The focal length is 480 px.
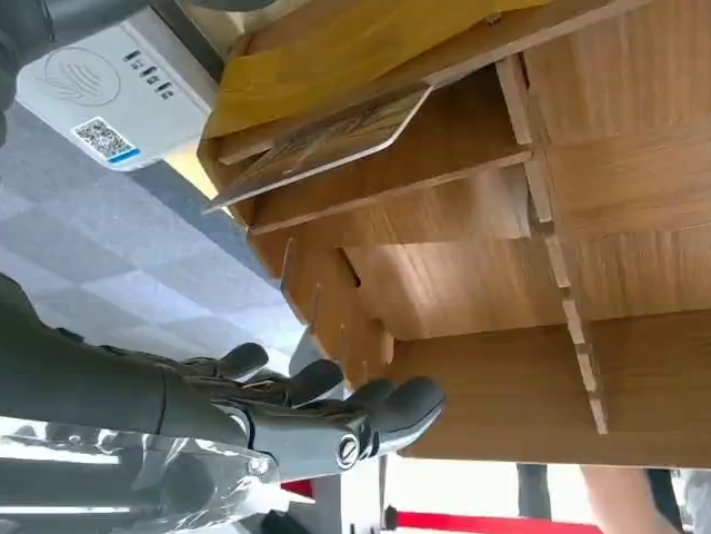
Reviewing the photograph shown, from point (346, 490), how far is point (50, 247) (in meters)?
1.61

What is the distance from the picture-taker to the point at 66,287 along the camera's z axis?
7.420 ft

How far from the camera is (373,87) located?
13.1 centimetres

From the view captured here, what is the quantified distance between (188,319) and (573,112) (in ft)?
8.27

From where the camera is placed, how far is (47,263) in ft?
6.72

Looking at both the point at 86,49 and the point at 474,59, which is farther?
the point at 86,49

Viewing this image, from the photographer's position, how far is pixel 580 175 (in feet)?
0.55

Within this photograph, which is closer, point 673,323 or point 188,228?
point 673,323

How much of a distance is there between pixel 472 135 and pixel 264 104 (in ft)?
0.22

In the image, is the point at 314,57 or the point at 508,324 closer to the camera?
the point at 314,57

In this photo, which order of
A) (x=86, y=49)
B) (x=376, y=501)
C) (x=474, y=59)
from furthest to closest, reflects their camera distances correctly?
(x=376, y=501) → (x=86, y=49) → (x=474, y=59)

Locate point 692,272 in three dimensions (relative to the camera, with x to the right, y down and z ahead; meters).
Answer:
(0.130, 0.002, 0.195)

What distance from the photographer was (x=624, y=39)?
0.424 ft

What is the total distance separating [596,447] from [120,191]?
5.470 feet

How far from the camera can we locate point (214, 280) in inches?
80.98

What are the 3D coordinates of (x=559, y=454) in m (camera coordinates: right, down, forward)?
(0.080, 0.074, 0.195)

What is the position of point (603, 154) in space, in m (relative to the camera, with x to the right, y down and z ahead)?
(0.079, -0.036, 0.160)

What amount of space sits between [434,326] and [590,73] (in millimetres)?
141

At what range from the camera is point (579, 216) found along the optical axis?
0.581ft

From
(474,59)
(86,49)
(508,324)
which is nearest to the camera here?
(474,59)

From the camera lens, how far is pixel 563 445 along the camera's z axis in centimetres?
19.6

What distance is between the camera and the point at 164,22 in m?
0.17

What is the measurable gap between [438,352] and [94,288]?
2.37 metres
